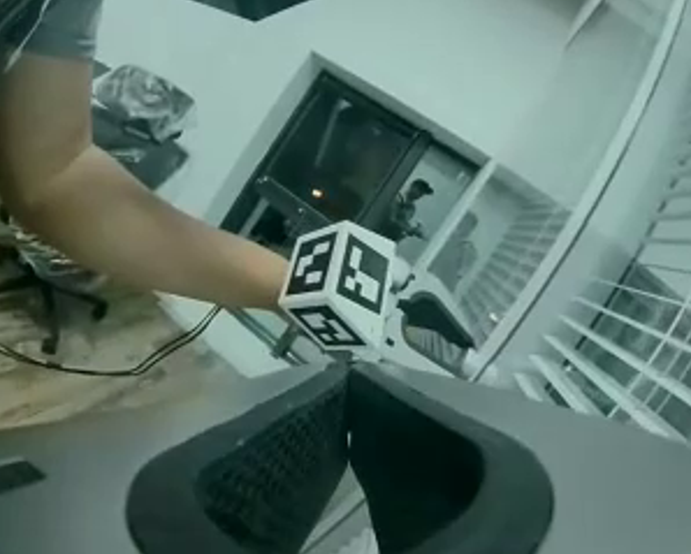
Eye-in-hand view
- distance camera point 555,24
- 1.48 m
- Need the closer of point 216,142 and point 515,110 to the camera.
- point 515,110
- How far is point 497,137 from me, looking through this camera?
- 1.69 m
- Identify whichever of point 239,179 and point 502,91 lies farther from the camera.
- point 239,179
- Depth estimate for point 416,230, please.
- 2.15 m
